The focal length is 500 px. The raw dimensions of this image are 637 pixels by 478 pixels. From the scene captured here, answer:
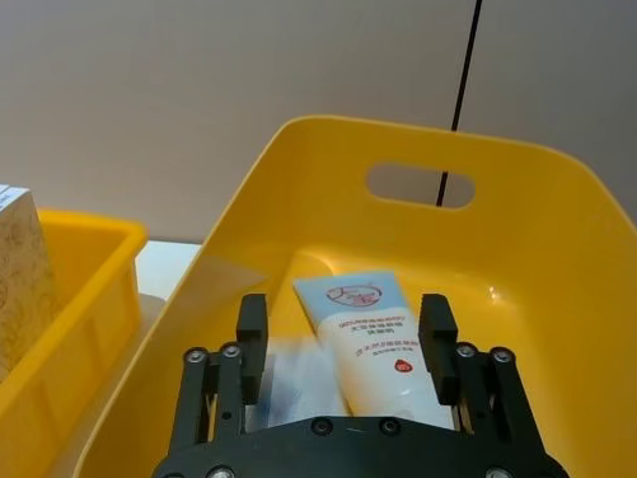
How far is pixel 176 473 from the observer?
11.4cm

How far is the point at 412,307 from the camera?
36.7 cm

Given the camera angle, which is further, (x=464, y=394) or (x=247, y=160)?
(x=247, y=160)

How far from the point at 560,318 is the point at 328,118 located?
19.9 cm

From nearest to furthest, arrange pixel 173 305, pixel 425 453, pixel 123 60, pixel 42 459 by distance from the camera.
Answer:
pixel 425 453, pixel 173 305, pixel 42 459, pixel 123 60

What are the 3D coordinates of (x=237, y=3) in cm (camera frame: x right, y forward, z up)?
(-5.7, 33.9, 16.4)

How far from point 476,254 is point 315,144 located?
15.0cm

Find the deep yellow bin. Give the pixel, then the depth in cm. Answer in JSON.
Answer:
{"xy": [567, 291], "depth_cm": 31.4}

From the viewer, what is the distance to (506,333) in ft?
1.14

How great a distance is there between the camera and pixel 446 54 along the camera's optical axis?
351 mm

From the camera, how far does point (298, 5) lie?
338mm

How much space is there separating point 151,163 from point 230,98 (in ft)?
0.29

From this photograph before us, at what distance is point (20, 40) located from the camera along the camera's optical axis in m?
0.36

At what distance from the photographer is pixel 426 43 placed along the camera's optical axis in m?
0.35

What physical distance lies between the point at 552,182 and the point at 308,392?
214 mm

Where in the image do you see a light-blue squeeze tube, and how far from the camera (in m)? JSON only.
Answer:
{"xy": [368, 336], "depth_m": 0.316}

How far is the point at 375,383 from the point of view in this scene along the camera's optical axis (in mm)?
284

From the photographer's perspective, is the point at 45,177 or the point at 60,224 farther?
the point at 45,177

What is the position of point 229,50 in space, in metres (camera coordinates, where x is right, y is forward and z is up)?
(-0.065, 0.356, 0.138)
